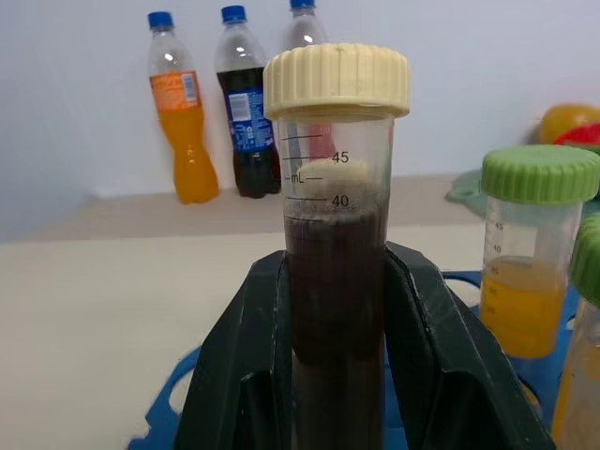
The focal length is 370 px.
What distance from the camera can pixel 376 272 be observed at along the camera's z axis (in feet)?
0.28

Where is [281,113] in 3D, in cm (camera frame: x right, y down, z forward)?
(-0.4, -2.4, 7.9)

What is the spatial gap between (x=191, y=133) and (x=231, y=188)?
108 mm

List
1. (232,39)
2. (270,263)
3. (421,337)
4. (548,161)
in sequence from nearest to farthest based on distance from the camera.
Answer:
1. (421,337)
2. (270,263)
3. (548,161)
4. (232,39)

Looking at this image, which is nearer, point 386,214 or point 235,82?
point 386,214

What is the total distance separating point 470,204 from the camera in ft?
1.35

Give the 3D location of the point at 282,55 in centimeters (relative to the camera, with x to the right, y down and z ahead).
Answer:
(-0.4, -3.4, 7.5)

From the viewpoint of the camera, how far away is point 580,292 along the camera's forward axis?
80 millimetres

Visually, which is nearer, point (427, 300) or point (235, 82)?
point (427, 300)

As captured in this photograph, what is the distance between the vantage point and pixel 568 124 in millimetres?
448

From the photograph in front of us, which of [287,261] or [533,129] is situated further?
[533,129]

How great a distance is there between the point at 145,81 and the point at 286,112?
0.54 meters

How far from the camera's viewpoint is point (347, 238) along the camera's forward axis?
0.08 m

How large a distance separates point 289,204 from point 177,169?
482mm

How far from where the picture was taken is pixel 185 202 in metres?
0.54

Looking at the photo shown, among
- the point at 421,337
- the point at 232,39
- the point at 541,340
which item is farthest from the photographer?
the point at 232,39

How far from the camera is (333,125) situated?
7.7cm

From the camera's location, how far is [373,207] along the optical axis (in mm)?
81

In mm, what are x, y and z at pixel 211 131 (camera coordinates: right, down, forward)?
(-132, -141, 552)

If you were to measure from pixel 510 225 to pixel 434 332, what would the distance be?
3.21 inches

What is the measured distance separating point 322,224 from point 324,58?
0.03 m

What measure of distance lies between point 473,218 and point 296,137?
34.8 cm

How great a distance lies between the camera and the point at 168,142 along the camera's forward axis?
1.884 ft
